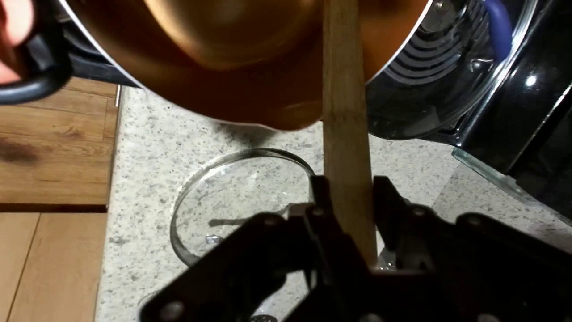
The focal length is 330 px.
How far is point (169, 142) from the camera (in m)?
0.40
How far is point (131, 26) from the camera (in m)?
0.26
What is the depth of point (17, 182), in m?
1.18
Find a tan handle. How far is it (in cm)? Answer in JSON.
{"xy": [346, 144], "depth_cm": 17.2}
